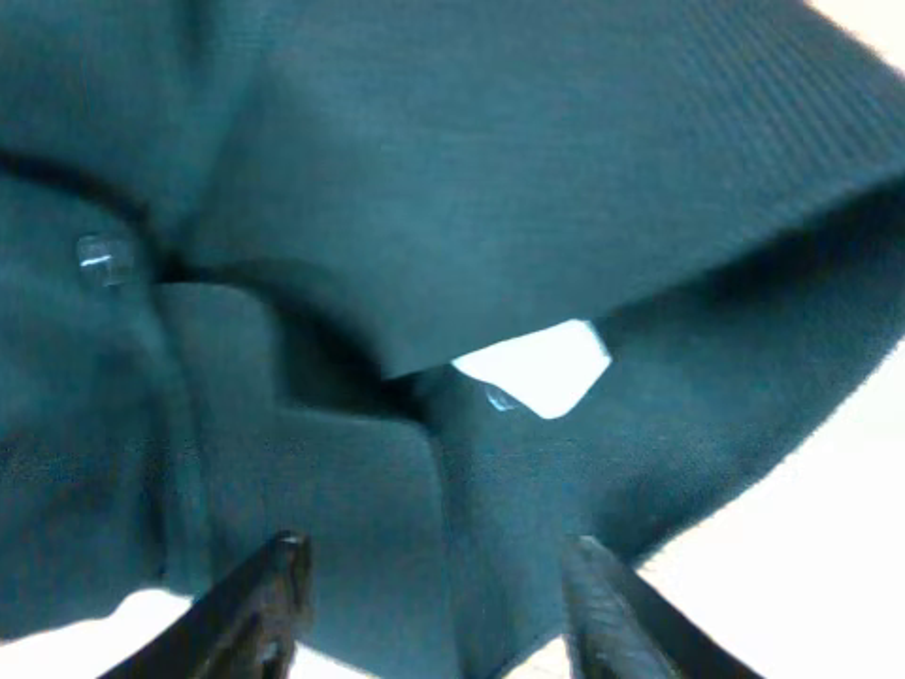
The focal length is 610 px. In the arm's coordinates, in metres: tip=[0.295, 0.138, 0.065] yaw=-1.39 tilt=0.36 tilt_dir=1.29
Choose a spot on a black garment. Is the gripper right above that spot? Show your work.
Black garment: at (272, 198)
Spot straight below the gripper: (519, 413)
Error right in the picture ≈ -0.055 m
Error up in the picture ≈ 0.052 m
Picture right, in the arm's axes = (cos(yaw), sin(yaw)) = (cos(-1.39), sin(-1.39)) = (0.180, -0.984)
Picture up, in the arm's axes = (-sin(yaw), cos(yaw)) = (0.984, 0.180)
Move = error right · picture right + error up · picture up = -0.055 · (0.180, -0.984) + 0.052 · (0.984, 0.180) = (0.041, 0.063) m
New position = tip + move = (0.295, 0.138) + (0.041, 0.063) = (0.336, 0.201) m
Length of the move = √(0.041² + 0.063²) = 0.075 m
Lined up (within 0.02 m)? 0.075 ≥ 0.02, so no
